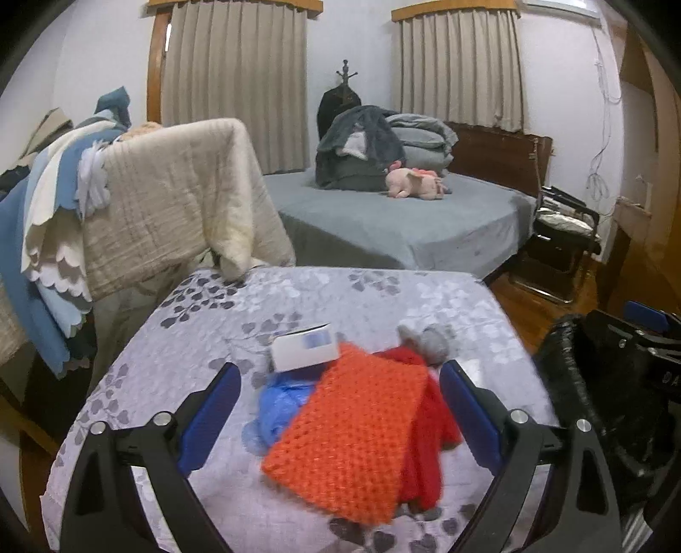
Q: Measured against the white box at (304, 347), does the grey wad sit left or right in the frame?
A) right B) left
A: A
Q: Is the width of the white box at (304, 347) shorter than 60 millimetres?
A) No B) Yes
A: B
